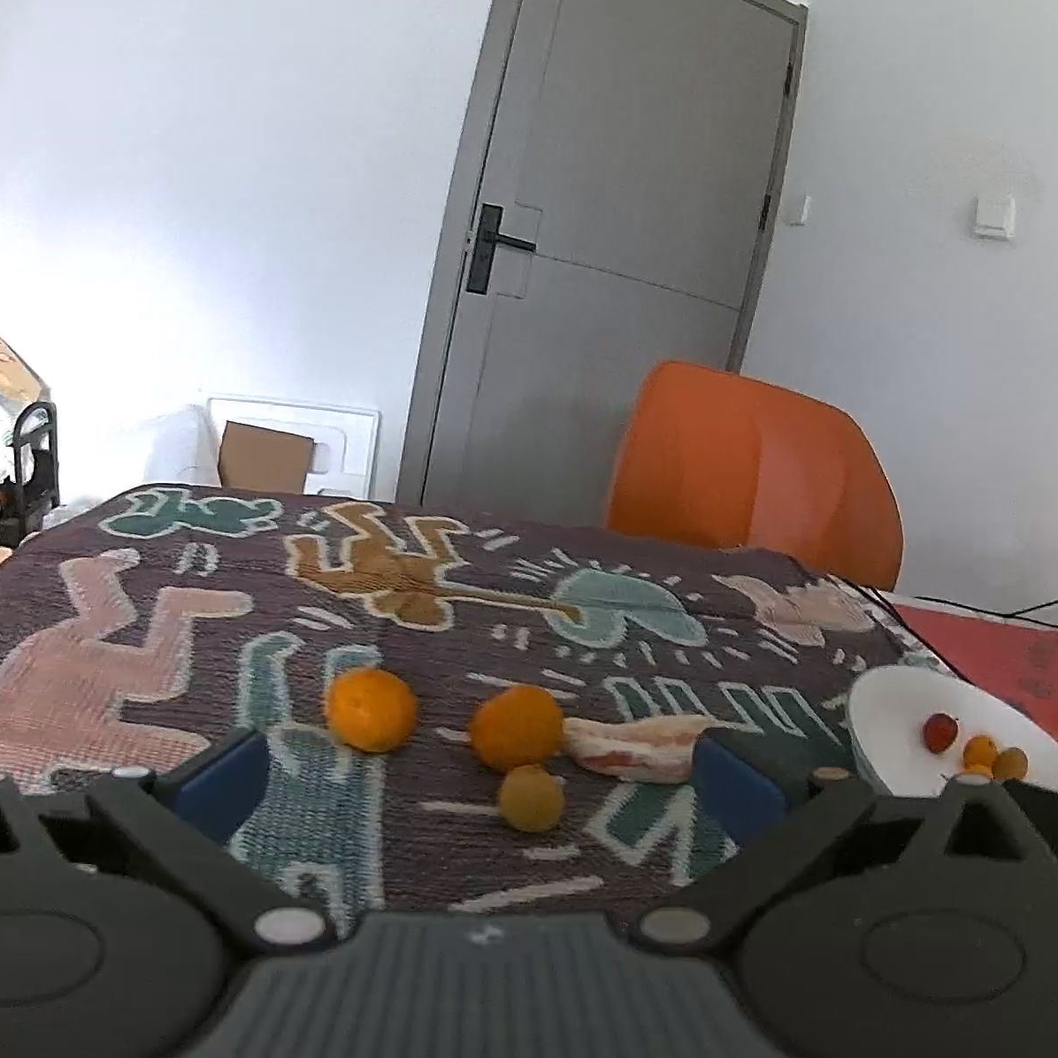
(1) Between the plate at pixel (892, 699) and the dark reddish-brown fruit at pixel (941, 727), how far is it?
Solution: 4.2 cm
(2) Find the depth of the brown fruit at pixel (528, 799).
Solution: 24.1 cm
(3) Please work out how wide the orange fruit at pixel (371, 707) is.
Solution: 3.8 cm
